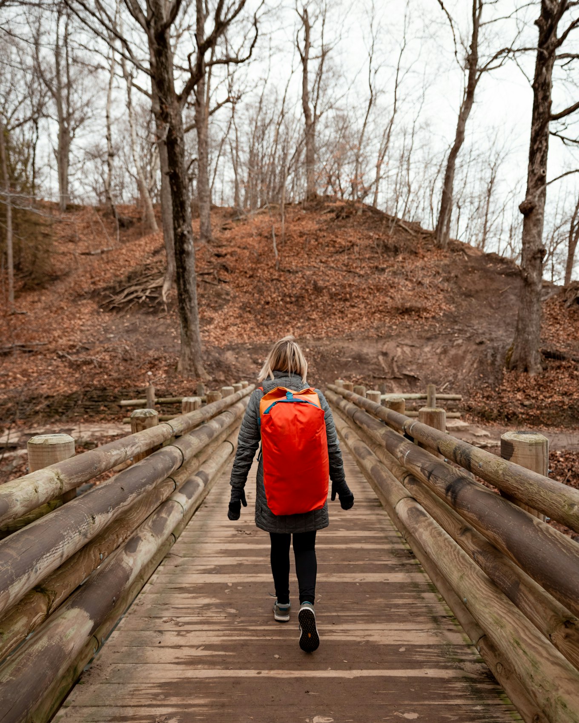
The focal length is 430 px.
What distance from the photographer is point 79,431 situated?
9914mm

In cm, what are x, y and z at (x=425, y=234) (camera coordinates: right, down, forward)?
(745, -696, 2345)

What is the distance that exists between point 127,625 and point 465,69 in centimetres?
2230

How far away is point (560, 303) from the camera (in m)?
16.1

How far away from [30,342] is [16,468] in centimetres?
831

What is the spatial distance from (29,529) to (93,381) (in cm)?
1191

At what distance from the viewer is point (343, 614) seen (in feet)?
9.23

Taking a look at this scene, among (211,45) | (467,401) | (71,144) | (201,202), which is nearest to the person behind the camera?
(211,45)

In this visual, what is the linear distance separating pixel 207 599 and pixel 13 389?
1180 centimetres

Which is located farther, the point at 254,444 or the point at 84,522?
the point at 254,444

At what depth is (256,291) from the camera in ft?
62.6

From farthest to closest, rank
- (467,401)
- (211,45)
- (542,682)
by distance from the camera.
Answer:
(467,401)
(211,45)
(542,682)

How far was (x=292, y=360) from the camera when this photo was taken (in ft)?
8.88

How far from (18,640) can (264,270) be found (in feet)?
64.0

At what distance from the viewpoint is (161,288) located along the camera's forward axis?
60.2ft

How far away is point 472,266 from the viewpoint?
20359 millimetres

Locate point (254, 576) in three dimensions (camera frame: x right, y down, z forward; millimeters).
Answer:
(-272, 1671, 3316)

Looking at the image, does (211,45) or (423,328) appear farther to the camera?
(423,328)

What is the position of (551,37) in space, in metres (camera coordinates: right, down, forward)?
(6.85, -8.48, 11.19)

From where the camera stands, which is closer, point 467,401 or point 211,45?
point 211,45

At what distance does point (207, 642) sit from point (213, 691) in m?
0.40

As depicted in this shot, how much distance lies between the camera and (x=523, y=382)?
12016 mm

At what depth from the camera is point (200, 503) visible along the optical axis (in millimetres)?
4914
